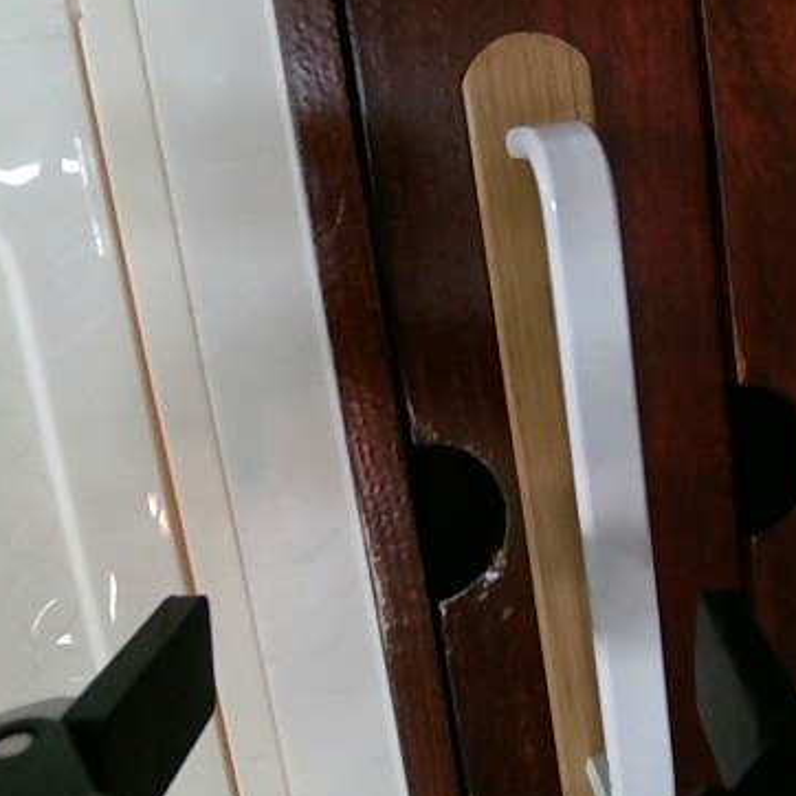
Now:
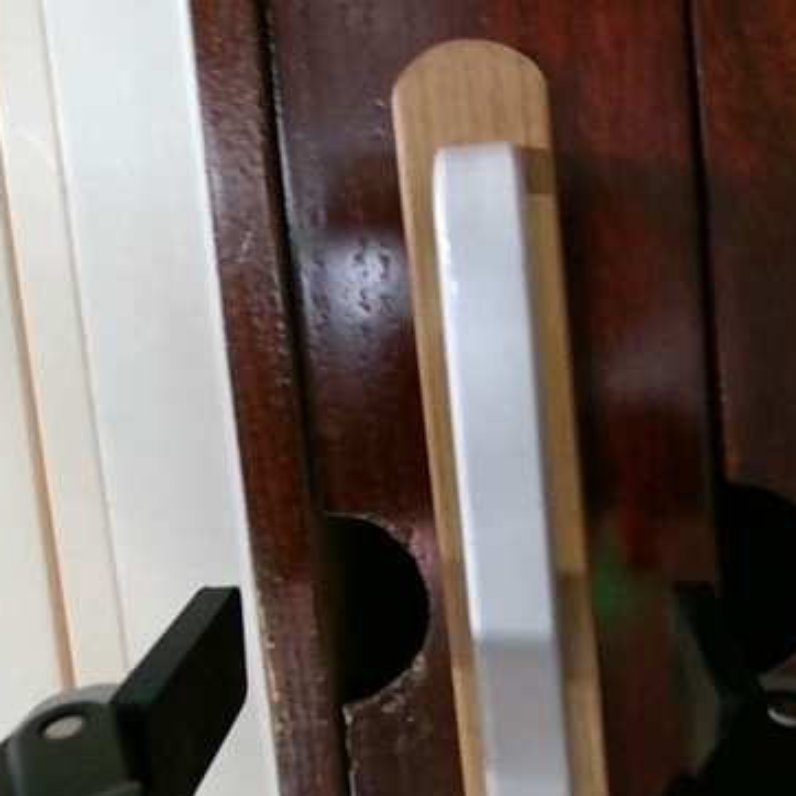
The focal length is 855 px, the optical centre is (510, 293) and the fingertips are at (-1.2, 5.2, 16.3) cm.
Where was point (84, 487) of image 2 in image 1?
[200, 441]
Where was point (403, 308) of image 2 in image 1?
[477, 262]
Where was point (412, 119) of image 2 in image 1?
[481, 102]
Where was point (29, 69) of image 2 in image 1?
[125, 66]
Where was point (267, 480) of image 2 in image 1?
[367, 419]
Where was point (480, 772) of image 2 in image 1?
[564, 636]
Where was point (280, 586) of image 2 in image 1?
[383, 509]
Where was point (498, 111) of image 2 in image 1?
[552, 93]
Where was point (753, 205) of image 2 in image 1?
[751, 163]
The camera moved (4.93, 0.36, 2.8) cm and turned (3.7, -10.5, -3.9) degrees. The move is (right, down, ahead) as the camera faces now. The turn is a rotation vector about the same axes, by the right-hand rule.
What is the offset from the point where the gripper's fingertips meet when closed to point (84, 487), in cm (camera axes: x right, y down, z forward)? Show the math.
In image 1: (200, 441)
Lens distortion: small
With the camera's turn undone = (200, 441) rotated by (-3.7, 10.5, 3.9) degrees = (355, 474)
Disparity in x = 355 - 84 = 271 px
Pixels from centre = 355 - 510 = -155 px
Depth = (focal length * move right - pixels from centre * move ahead) / disparity = (855 * 4.93 - (-155) * 2.8) / 271 = (4215.15 - (-434)) / 271 = 4649.15 / 271 = 17.2 cm
Right of the camera = (x - centre x) * depth / focal length = (84 - 510) * 17.2 / 855 = -8.6 cm
Down from the camera = (y - centre y) * depth / focal length = (487 - 293) * 17.2 / 855 = 3.9 cm
Offset = (right, down, depth) - fingertips = (-8.6, 3.9, 17.2) - (-1.2, 5.2, 16.3) = (-7.4, -1.3, 0.9) cm
Between the fingers? no
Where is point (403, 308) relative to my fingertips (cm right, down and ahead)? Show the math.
In image 1: (477, 262)
Lens distortion: small
With the camera's turn undone = (477, 262) rotated by (-3.7, 10.5, 3.9) degrees = (635, 321)
Disparity in x = 635 - 403 = 232 px
Pixels from centre = 635 - 510 = 125 px
Depth = (focal length * move right - pixels from centre * move ahead) / disparity = (855 * 4.93 - 125 * 2.8) / 232 = (4215.15 - 350) / 232 = 3865.15 / 232 = 16.7 cm
Right of the camera = (x - centre x) * depth / focal length = (403 - 510) * 16.7 / 855 = -2.1 cm
Down from the camera = (y - centre y) * depth / focal length = (308 - 293) * 16.7 / 855 = 0.3 cm
Offset = (right, down, depth) - fingertips = (-2.1, 0.3, 16.7) - (-1.2, 5.2, 16.3) = (-0.9, -4.9, 0.4) cm
Between the fingers? no
